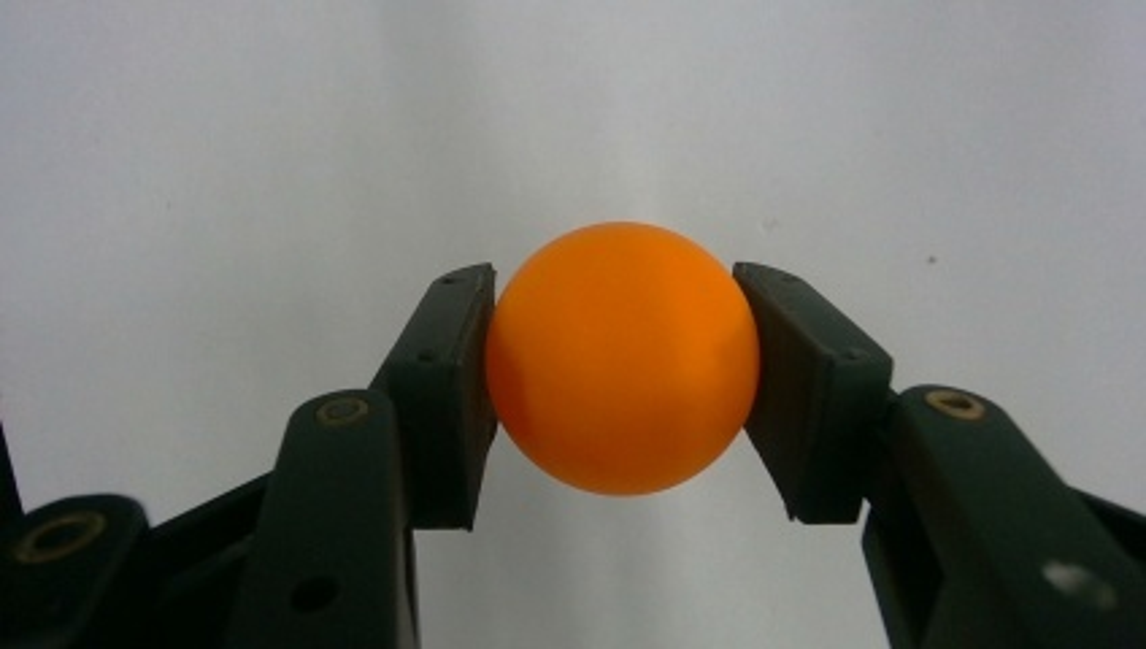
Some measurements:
Question: Let me know the depth of the orange ball at pixel <623, 347>. Give it in inches. A rough figure will do. Answer in JSON.
Answer: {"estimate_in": 3}

Question: Quick one: is the orange ball at pixel <623, 347> under 0.7 inches wide? Answer in JSON.
Answer: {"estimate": false}

